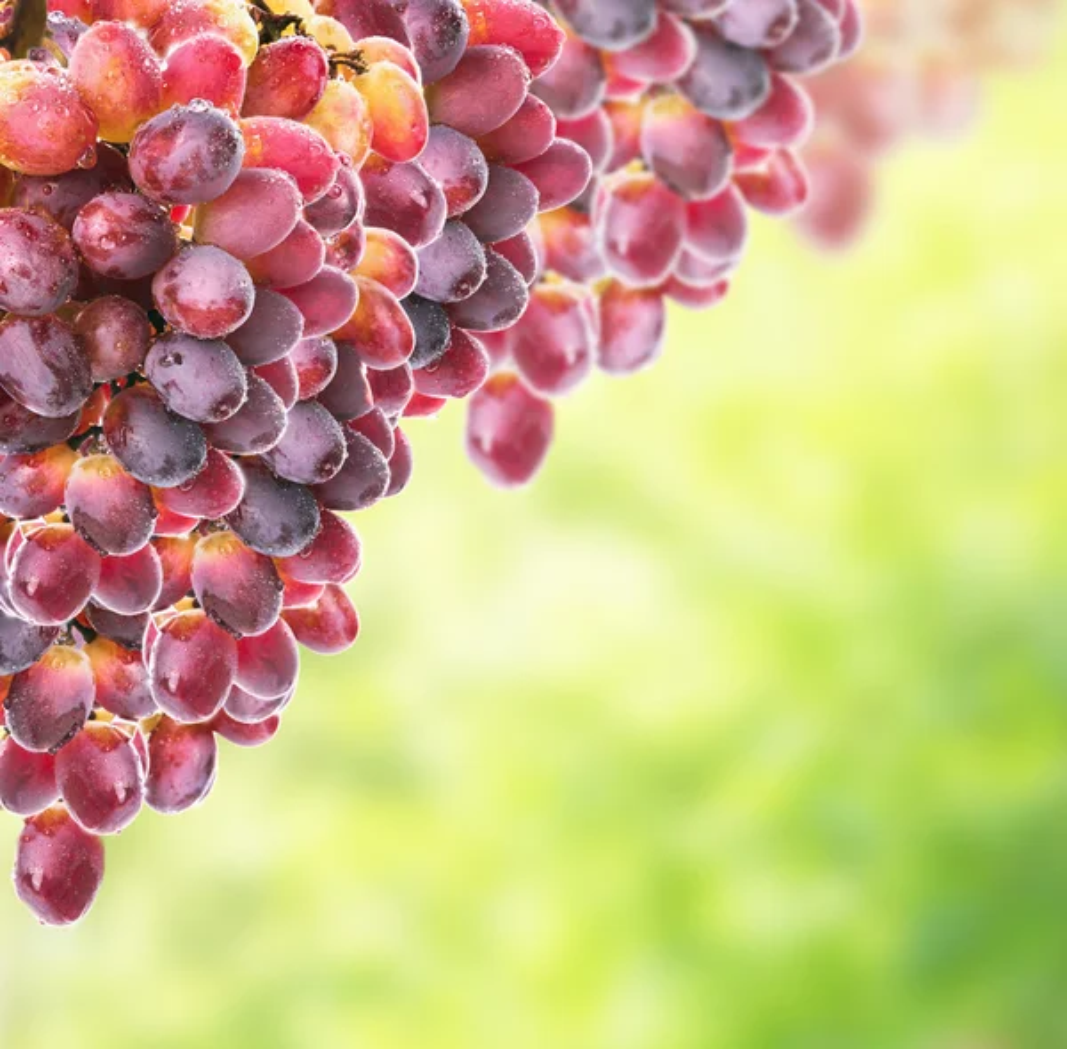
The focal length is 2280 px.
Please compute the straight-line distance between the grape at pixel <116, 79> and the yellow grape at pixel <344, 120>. 4.8 centimeters
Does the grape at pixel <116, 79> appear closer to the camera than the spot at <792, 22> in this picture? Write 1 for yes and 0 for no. 1
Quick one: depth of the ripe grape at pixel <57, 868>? 51.2 centimeters
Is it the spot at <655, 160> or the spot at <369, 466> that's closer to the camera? The spot at <369, 466>
